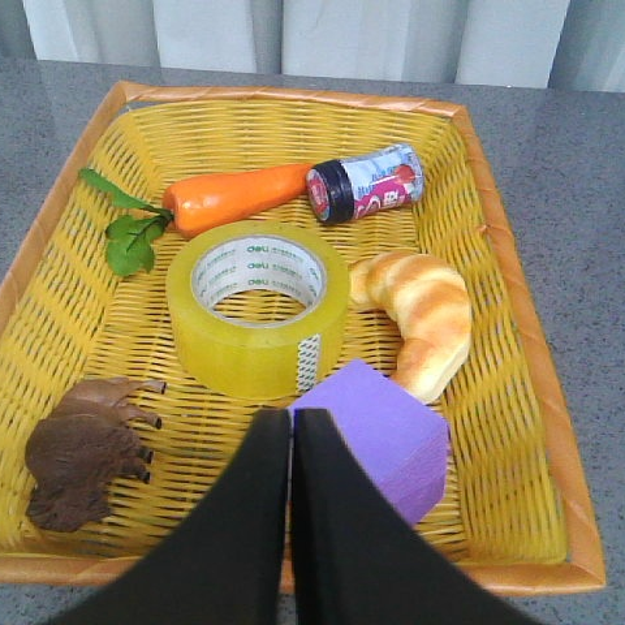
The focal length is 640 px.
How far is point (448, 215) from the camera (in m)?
0.46
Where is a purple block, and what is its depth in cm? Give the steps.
Location: (395, 435)
Edges: (328, 377), (445, 489)
Span in the image = √((445 - 328)² + (489 - 377)²) = 162 px
Actual span ≈ 7.5 cm
Distance = focal length × actual span / span in the image = 640 × 7.5 / 162 = 29.6 cm
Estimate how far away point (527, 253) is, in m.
0.48
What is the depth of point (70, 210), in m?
0.40
